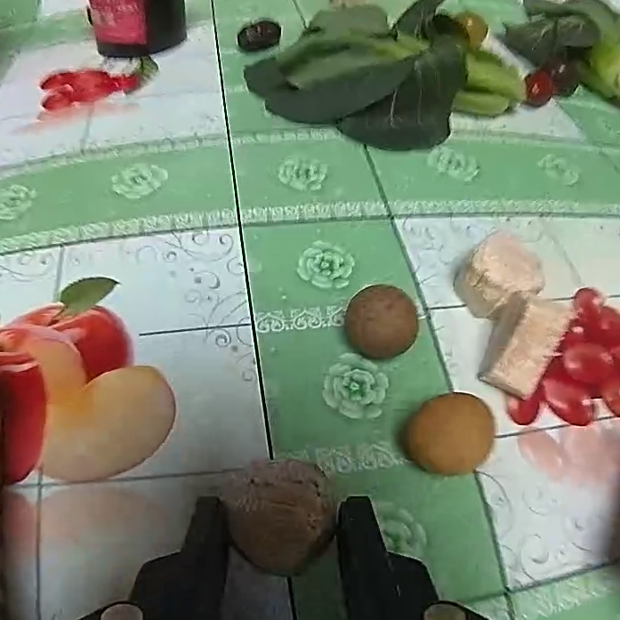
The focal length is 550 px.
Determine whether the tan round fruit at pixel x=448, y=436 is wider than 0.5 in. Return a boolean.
true
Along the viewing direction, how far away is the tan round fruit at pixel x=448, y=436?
14.0 cm
